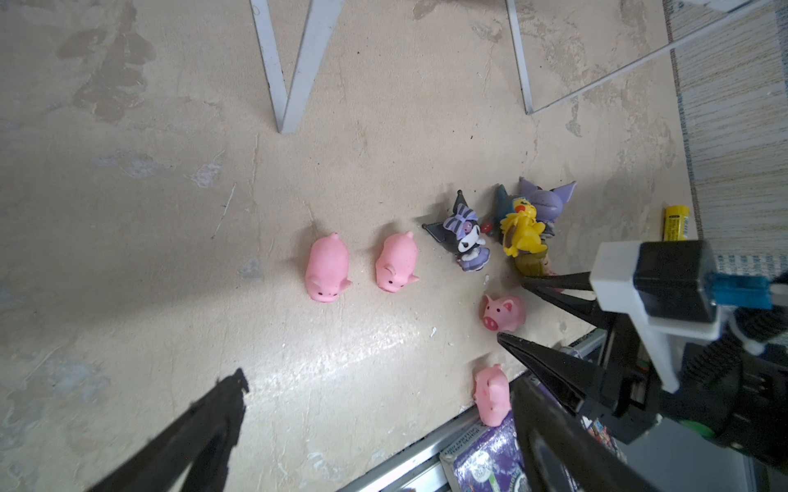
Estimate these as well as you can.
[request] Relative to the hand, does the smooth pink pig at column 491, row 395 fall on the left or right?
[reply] right
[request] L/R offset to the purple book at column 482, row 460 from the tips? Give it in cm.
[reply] 9.8 centimetres to the right
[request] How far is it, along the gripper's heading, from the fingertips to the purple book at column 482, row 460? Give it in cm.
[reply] 7.8 centimetres
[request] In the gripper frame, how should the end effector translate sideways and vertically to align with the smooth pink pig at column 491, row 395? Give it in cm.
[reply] 10.6 centimetres to the right, 14.9 centimetres down
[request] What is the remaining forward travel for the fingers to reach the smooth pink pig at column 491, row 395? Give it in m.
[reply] 0.104 metres
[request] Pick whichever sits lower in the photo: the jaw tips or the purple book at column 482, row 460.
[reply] the purple book at column 482, row 460
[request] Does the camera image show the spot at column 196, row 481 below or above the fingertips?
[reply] below
